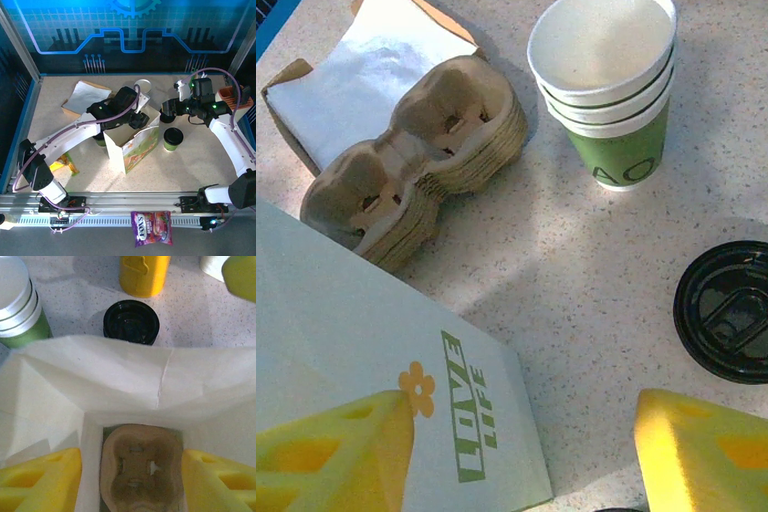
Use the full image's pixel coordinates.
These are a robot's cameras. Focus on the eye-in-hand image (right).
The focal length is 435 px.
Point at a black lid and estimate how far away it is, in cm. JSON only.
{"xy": [754, 310], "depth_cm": 28.3}
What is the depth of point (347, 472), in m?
0.061
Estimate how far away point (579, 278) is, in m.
0.357
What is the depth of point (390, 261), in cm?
36.7
